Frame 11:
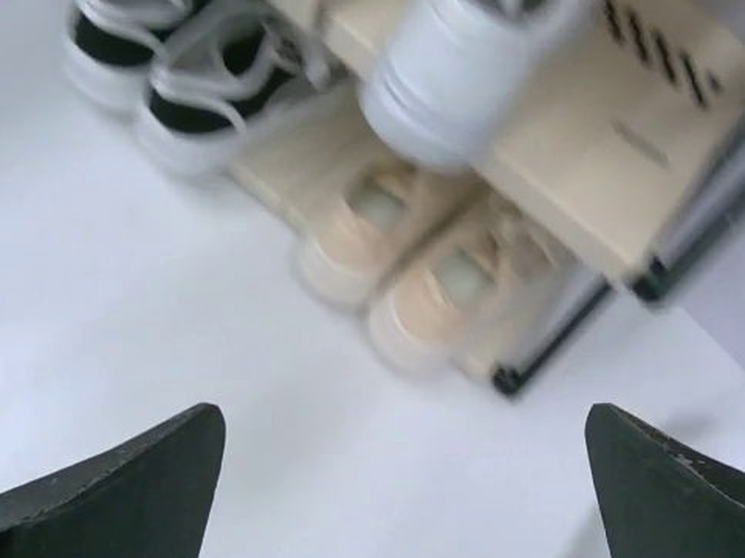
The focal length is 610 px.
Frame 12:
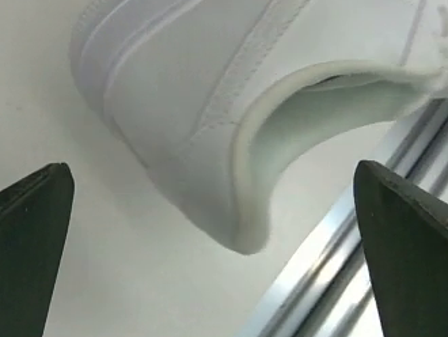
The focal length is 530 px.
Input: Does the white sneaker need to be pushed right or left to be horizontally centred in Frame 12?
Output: left
